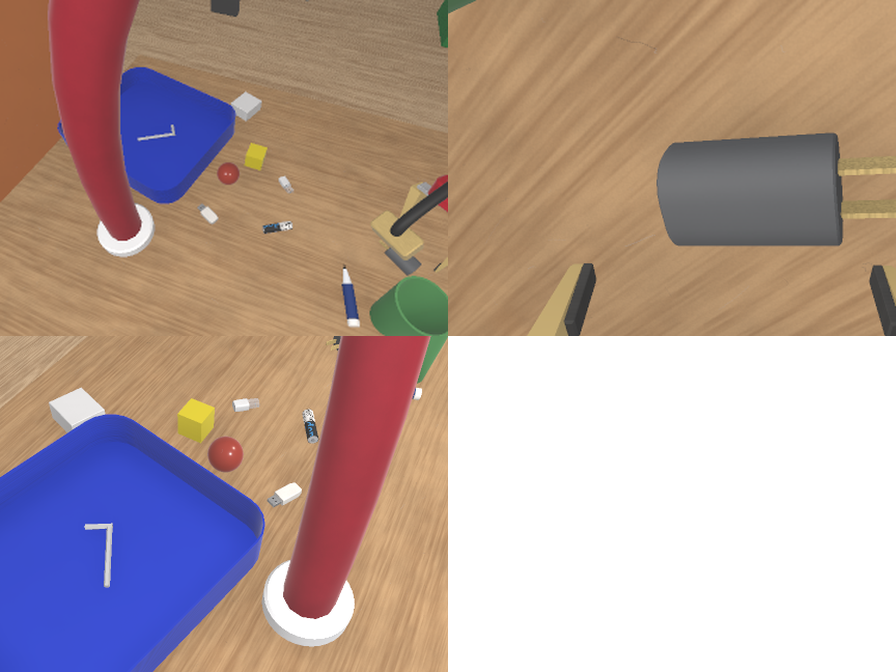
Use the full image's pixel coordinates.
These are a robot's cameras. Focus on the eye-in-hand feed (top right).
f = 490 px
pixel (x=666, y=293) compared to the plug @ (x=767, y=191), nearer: the plug @ (x=767, y=191)
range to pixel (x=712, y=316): 175 millimetres
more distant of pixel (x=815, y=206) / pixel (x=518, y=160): pixel (x=518, y=160)
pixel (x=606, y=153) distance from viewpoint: 155 millimetres
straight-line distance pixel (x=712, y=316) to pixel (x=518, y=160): 85 millimetres
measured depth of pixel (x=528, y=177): 170 millimetres
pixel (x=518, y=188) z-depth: 174 millimetres
